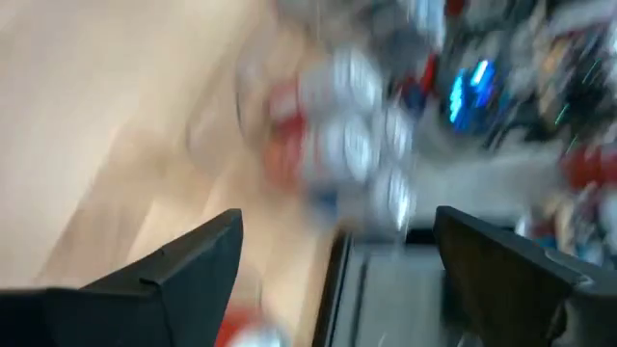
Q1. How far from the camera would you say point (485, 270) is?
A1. It's 8.2 cm away.

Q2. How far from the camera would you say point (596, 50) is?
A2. It's 249.3 cm away.

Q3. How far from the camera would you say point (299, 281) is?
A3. It's 37.8 cm away.

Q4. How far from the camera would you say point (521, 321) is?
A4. It's 7.1 cm away.

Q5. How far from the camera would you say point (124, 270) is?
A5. It's 6.6 cm away.

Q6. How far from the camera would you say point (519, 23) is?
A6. It's 274.9 cm away.

